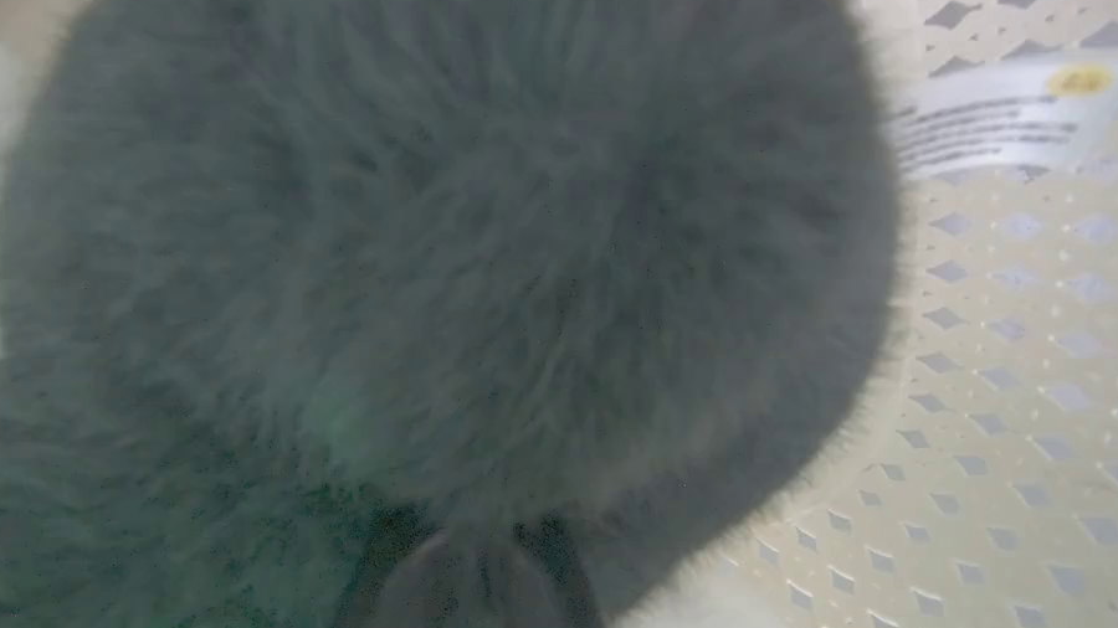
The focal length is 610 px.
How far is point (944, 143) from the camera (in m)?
0.150
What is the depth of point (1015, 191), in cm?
13.9
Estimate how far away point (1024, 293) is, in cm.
14.2
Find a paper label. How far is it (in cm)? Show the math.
Position in the image: (1010, 117)
Endpoints: (1016, 57), (1024, 167)
Apparent size = sqrt((1024 - 1016)**2 + (167 - 57)**2) = 110 px
Real size ~ 2.5 cm
Distance from the camera = focal length * real size / apparent size = 610 * 2.5 / 110 = 13.9 cm
